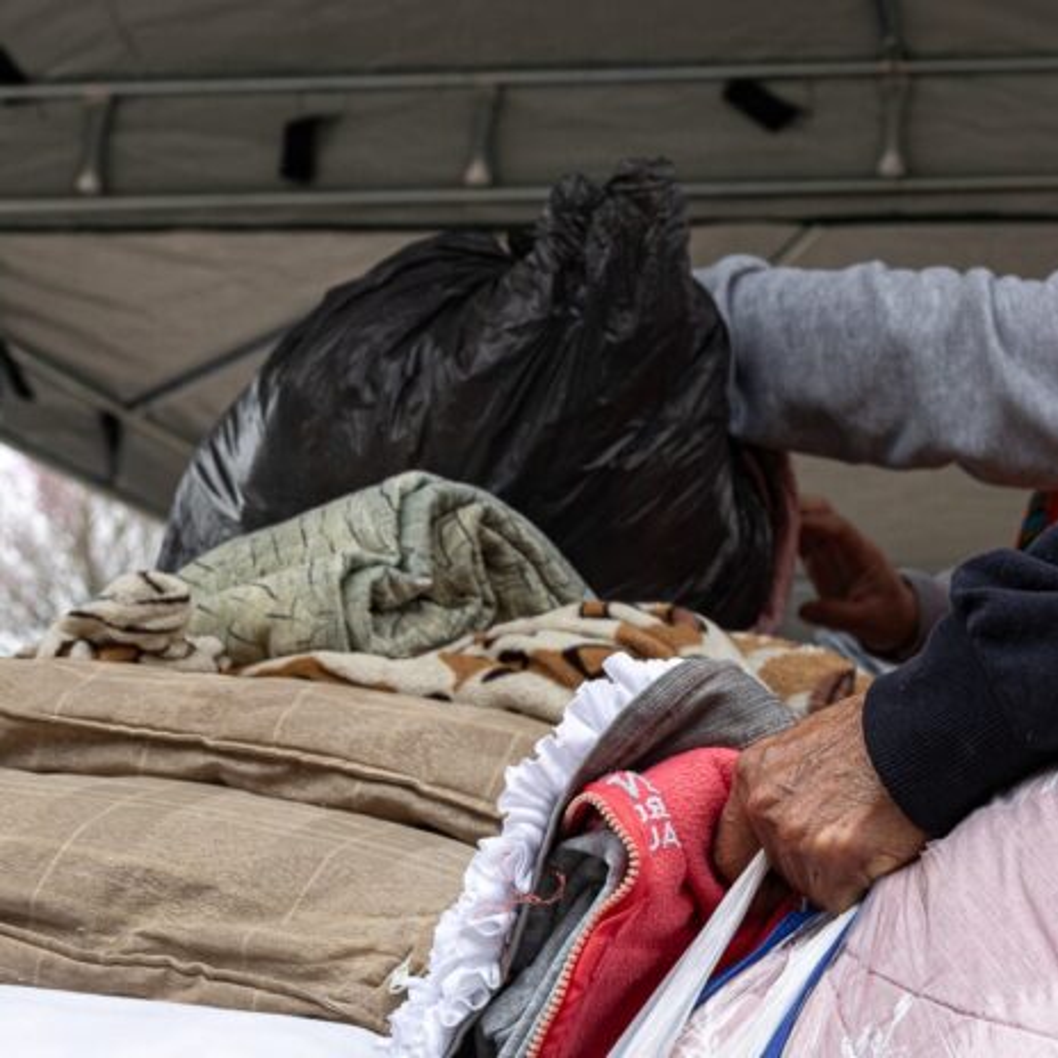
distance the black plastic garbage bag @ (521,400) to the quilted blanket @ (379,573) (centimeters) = 24.9
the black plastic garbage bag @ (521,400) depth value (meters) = 2.240
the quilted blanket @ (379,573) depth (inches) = 80.2
